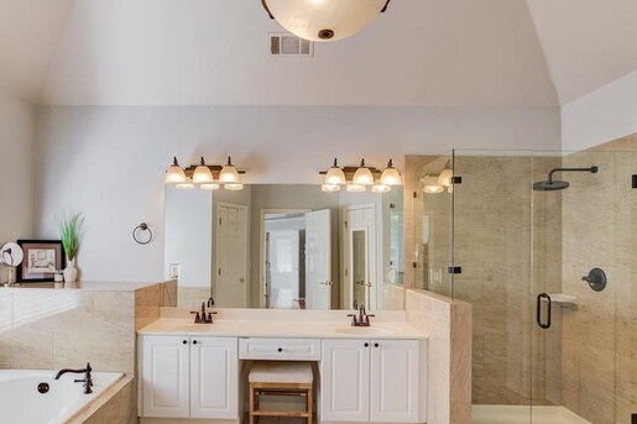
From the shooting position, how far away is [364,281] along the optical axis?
3.48 m

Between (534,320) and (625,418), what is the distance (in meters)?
0.83

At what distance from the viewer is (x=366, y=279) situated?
349cm

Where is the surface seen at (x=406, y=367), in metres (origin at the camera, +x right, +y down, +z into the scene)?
(0.64, 1.14, 2.93)

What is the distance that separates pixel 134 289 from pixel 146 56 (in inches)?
72.6

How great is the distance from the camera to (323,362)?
9.58 ft

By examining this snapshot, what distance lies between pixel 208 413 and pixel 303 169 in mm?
2103

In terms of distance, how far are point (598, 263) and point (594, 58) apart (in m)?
1.54

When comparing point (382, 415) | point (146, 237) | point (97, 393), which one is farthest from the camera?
point (146, 237)

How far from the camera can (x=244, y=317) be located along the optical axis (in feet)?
11.2

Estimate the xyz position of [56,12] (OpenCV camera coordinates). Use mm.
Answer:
(-1889, -1429, 2825)

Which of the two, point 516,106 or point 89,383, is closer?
point 89,383

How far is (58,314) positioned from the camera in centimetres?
285

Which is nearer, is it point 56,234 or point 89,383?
point 89,383

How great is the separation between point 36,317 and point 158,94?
2037mm

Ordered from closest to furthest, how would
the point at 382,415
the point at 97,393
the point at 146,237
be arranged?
the point at 97,393 → the point at 382,415 → the point at 146,237

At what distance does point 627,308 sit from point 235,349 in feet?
9.32

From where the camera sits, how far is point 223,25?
3.00 metres

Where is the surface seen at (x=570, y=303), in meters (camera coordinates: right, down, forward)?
(2.04, 0.75, 3.35)

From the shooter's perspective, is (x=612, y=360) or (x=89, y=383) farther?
(x=612, y=360)

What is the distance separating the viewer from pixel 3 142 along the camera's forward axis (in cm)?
309

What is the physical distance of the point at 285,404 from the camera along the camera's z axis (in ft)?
10.9

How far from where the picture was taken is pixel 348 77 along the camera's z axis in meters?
3.38
